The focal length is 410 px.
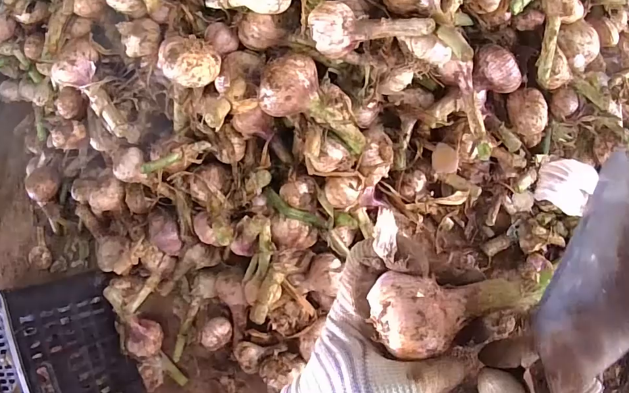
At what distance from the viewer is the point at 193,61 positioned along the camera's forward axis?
34.5 cm

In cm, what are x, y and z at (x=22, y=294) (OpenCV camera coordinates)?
(-35.6, 10.2, 39.0)

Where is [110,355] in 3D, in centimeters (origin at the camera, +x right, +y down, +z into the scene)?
(-30.6, 22.8, 51.4)

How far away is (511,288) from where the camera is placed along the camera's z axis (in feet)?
0.665

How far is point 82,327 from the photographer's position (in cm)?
47.3

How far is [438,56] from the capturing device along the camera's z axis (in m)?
0.346

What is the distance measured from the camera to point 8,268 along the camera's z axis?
2.060 feet

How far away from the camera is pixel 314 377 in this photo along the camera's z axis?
8.49 inches

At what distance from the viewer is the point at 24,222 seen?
620 mm

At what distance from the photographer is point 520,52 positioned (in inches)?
15.46

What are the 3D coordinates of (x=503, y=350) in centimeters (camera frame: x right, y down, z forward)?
(11.2, 8.2, 20.4)

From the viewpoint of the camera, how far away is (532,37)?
0.397m
